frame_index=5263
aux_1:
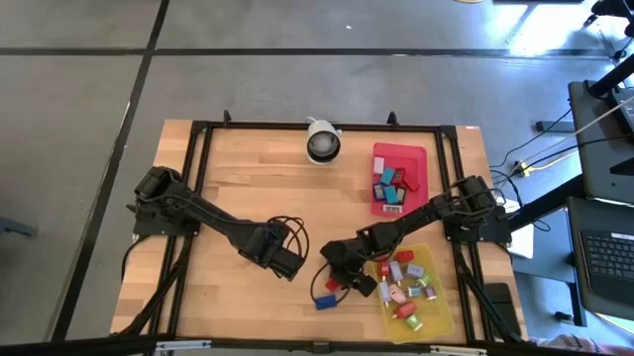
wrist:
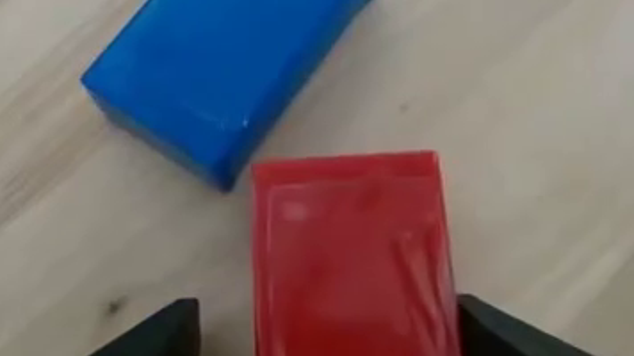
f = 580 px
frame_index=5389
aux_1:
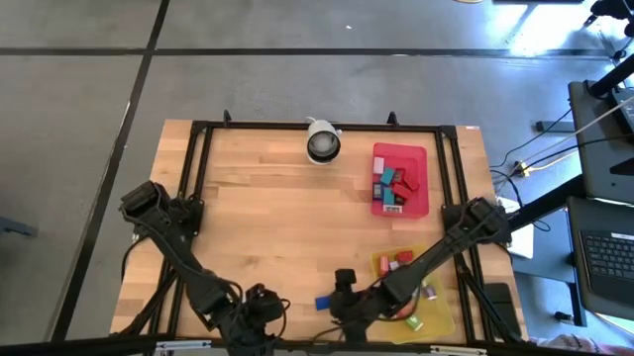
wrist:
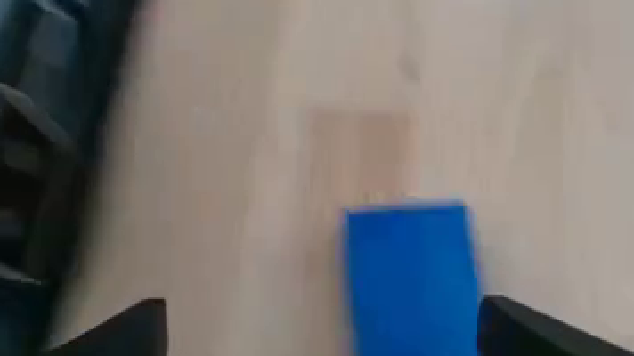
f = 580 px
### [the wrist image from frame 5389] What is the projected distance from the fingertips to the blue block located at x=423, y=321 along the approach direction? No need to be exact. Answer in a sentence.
The approach depth from the fingertips to the blue block located at x=423, y=321 is about 39 millimeters.

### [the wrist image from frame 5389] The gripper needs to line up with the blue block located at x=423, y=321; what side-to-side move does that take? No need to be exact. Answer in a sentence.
Measured left/right from the fingertips, the blue block located at x=423, y=321 sits 28 millimeters right.

